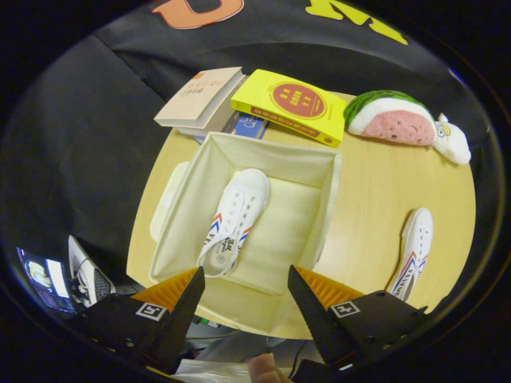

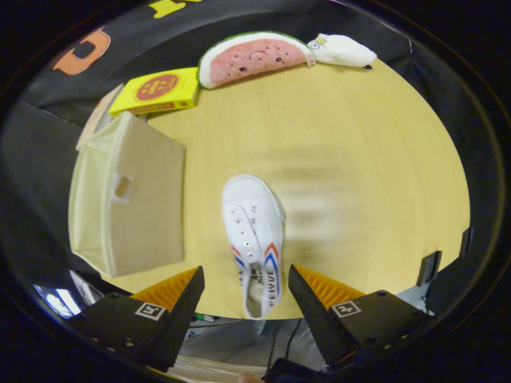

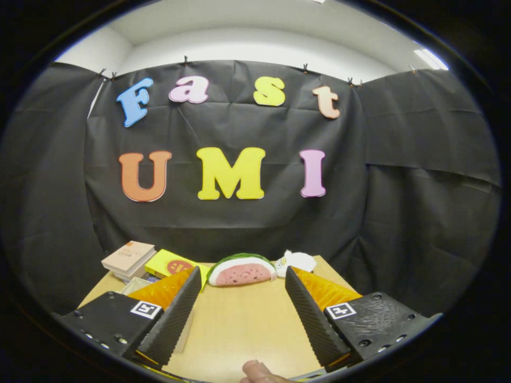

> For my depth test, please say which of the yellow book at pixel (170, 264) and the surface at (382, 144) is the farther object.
Between the yellow book at pixel (170, 264) and the surface at (382, 144), the one lying at greater depth is the surface at (382, 144).
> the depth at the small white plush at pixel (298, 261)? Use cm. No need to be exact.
The camera is separated from the small white plush at pixel (298, 261) by 66 cm.
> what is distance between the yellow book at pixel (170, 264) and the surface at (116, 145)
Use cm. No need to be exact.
Taking depth into account, the yellow book at pixel (170, 264) and the surface at (116, 145) are 83 cm apart.
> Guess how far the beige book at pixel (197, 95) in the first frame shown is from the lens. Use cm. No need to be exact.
The camera is separated from the beige book at pixel (197, 95) in the first frame shown by 36 cm.
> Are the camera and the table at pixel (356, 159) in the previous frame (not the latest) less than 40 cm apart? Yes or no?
Yes
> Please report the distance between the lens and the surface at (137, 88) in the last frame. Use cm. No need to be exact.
The image puts the surface at (137, 88) in the last frame at a depth of 68 cm.
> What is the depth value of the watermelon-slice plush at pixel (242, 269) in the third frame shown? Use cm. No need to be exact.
The estimated depth of the watermelon-slice plush at pixel (242, 269) in the third frame shown from the camera is 59 cm.
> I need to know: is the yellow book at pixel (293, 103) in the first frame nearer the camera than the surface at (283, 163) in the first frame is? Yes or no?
No
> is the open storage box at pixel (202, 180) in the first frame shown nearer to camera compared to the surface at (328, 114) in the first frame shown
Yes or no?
Yes
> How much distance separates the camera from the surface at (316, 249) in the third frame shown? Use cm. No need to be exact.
The camera sees the surface at (316, 249) in the third frame shown at a depth of 101 cm.
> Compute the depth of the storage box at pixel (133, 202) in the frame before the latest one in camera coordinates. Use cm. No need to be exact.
The storage box at pixel (133, 202) in the frame before the latest one has a depth from the camera of 19 cm.
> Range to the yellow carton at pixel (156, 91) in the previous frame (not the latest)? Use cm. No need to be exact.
The yellow carton at pixel (156, 91) in the previous frame (not the latest) has a depth from the camera of 31 cm.
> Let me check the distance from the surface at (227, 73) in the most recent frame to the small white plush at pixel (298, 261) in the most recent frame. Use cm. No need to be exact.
The actual distance between the surface at (227, 73) in the most recent frame and the small white plush at pixel (298, 261) in the most recent frame is close to 123 cm.
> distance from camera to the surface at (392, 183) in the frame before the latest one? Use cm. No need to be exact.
By my estimate, the surface at (392, 183) in the frame before the latest one is 22 cm from the camera.
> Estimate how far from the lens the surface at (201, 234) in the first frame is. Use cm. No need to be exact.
The surface at (201, 234) in the first frame sits 30 cm from the camera.
